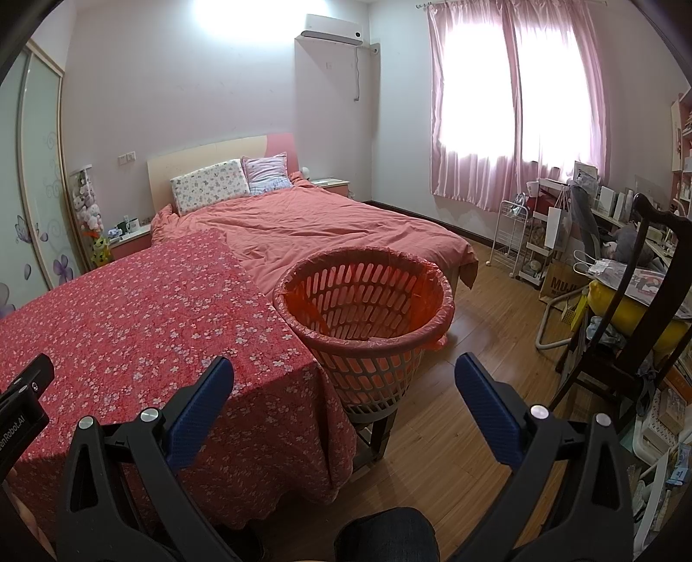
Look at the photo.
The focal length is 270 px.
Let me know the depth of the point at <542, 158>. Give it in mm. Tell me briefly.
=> Measured from the camera, the point at <542, 158> is 1564 millimeters away.
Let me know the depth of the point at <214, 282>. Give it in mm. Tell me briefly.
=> Measured from the camera, the point at <214, 282> is 406 millimeters away.
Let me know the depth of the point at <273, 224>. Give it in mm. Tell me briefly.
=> Measured from the camera, the point at <273, 224> is 1488 millimeters away.
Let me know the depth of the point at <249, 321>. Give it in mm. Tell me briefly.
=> Measured from the camera, the point at <249, 321> is 320 millimeters away.
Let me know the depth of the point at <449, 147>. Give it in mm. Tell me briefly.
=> Measured from the camera, the point at <449, 147> is 2262 millimeters away.
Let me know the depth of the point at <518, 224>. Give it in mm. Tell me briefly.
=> Measured from the camera, the point at <518, 224> is 1944 millimeters away.
